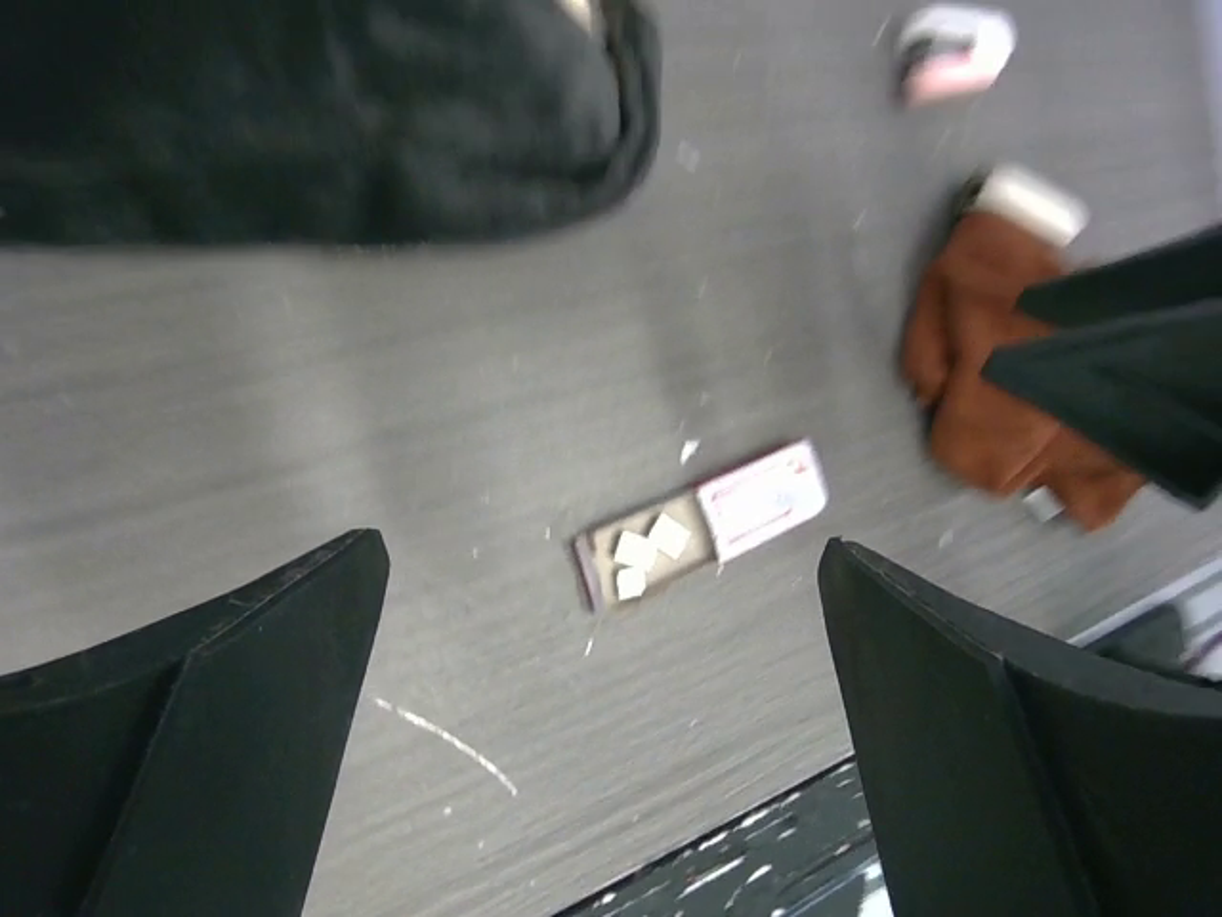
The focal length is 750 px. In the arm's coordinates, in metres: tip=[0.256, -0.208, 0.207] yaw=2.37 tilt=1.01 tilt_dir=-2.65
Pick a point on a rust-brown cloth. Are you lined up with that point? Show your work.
Rust-brown cloth: pixel (999, 444)
Going straight down, the gripper lands at: (415, 521)
Error right in the picture ≈ 0.312 m
Error up in the picture ≈ 0.043 m
Picture right, in the arm's axes = (cos(yaw), sin(yaw)) = (cos(2.37), sin(2.37)) = (-0.717, 0.697)
Picture up, in the arm's axes = (-sin(yaw), cos(yaw)) = (-0.697, -0.717)
Move = error right · picture right + error up · picture up = 0.312 · (-0.717, 0.697) + 0.043 · (-0.697, -0.717) = (-0.254, 0.187) m
New position = tip + move = (0.256, -0.208) + (-0.254, 0.187) = (0.002, -0.021) m
Distance to move = √((-0.254)² + 0.187²) = 0.315 m
Lined up (within 0.02 m)? 0.315 ≥ 0.02, so no
